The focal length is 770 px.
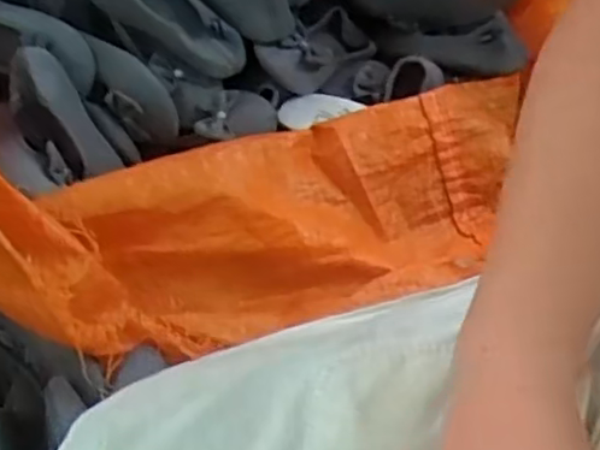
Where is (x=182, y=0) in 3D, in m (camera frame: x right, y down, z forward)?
(-0.147, -0.281, 0.954)

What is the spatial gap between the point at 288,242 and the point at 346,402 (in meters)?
0.475

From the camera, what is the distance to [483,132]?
910 millimetres

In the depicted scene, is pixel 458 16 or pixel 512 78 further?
pixel 458 16

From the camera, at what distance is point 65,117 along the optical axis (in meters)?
0.884

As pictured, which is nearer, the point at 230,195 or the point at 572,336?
the point at 572,336

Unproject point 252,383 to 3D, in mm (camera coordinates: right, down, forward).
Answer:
(-24, 79, 386)

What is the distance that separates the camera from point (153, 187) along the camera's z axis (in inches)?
32.17

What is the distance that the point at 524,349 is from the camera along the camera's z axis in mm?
264

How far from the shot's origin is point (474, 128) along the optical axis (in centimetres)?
91.0

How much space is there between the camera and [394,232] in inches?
35.43

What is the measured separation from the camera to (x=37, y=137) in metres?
0.916

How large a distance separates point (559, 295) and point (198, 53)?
0.750 m

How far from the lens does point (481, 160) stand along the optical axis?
0.910m

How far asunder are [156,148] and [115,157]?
0.216ft

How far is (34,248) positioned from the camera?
77.1cm

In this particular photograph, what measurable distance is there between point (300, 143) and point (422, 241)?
7.21 inches

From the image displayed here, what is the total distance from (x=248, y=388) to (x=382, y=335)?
74 millimetres

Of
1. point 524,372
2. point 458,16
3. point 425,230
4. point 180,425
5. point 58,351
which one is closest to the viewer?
point 524,372

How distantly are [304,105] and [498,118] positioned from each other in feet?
0.810

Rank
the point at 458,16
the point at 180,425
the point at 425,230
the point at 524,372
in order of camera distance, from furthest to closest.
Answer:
the point at 458,16 > the point at 425,230 > the point at 180,425 > the point at 524,372

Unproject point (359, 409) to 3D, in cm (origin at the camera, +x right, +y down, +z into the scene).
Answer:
(2.8, 8.8, 36.6)
